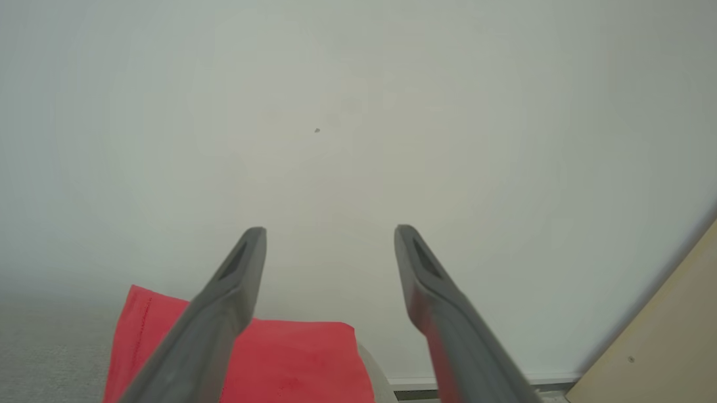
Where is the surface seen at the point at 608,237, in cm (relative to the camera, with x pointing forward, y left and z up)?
(63.9, -48.3, -7.1)

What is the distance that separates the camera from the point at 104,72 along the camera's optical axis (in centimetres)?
33.6

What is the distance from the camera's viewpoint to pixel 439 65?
42.5 centimetres

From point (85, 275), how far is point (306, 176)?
324mm

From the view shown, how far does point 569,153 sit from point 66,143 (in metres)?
0.68

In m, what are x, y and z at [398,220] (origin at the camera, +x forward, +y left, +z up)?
(0.498, -0.060, -0.029)

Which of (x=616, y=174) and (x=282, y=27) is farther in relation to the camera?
(x=616, y=174)

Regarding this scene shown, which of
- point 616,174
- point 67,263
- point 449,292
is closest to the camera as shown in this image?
point 449,292

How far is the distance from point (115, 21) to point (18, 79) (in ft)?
0.39

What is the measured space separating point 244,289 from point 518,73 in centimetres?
48.5

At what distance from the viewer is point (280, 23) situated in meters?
0.36

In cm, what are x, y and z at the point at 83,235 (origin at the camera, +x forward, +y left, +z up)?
(38.5, 34.9, -4.3)

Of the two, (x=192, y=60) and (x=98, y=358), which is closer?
(x=98, y=358)

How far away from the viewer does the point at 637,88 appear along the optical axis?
0.51m

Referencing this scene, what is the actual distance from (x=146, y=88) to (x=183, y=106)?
3.9 cm

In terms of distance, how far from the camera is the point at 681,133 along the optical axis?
0.57 meters

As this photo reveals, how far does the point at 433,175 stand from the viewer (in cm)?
48.4

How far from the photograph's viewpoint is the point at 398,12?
0.39 m

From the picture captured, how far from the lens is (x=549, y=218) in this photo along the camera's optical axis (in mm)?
572

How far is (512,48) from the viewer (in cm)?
43.9

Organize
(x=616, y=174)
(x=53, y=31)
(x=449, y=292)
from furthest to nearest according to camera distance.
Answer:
(x=616, y=174), (x=53, y=31), (x=449, y=292)

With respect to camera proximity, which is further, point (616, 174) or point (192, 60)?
point (616, 174)

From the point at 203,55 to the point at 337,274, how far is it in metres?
0.34
